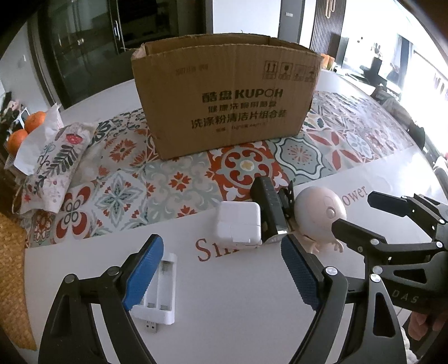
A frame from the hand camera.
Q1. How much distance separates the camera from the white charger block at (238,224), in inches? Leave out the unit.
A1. 6.1

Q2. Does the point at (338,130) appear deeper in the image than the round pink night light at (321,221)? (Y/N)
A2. Y

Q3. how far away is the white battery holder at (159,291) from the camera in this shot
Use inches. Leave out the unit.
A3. 5.5

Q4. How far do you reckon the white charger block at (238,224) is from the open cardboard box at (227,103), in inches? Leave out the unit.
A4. 5.3

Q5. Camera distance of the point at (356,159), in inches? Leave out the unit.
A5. 9.7

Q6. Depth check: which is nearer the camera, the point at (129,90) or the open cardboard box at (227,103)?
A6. open cardboard box at (227,103)

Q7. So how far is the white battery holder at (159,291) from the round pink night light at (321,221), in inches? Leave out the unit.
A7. 6.9

